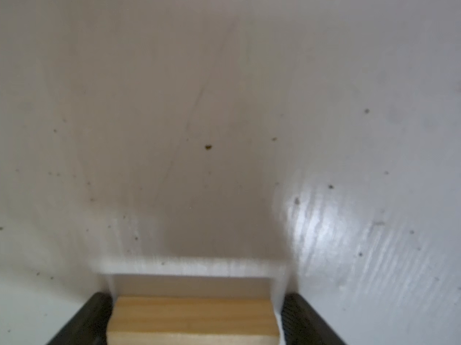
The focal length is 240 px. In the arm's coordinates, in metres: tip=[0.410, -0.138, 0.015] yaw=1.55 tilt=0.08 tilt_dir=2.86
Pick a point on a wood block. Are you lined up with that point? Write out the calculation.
Wood block: pixel (175, 340)
Spot straight below the gripper: (198, 305)
Offset right in the image ≈ -0.008 m
Offset up in the image ≈ 0.003 m
Image right, in the arm's axes = (cos(yaw), sin(yaw)) = (cos(1.55), sin(1.55)) = (0.021, 1.000)
Image up, in the arm's axes = (-sin(yaw), cos(yaw)) = (-1.000, 0.021)
Move = offset right × image right + offset up × image up = -0.008 × (0.021, 1.000) + 0.003 × (-1.000, 0.021) = (-0.003, -0.008) m
New position = tip + move = (0.410, -0.138) + (-0.003, -0.008) = (0.407, -0.146) m
Length of the move = √((-0.003)² + (-0.008)²) = 0.009 m
Lined up (within 0.02 m)? 0.009 < 0.02, so yes
